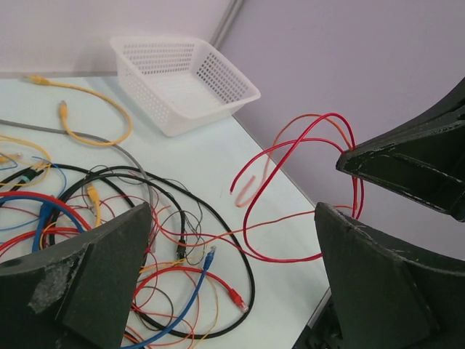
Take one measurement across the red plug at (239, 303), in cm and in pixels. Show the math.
Real span ≈ 4.5 cm
Endpoints: (229, 290), (246, 311)
Span in the image = √((246 − 229)² + (311 − 290)²) = 27 px
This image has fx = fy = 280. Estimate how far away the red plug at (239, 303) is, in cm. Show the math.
Distance = focal length × real span ÷ span in the image = 280 × 4.5 ÷ 27 = 46.7 cm
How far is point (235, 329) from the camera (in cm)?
45.7
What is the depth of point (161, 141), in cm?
63.7
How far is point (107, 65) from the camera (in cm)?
70.8
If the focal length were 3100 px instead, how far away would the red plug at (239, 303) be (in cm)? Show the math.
Distance = focal length × real span ÷ span in the image = 3100 × 4.5 ÷ 27 = 516.7 cm
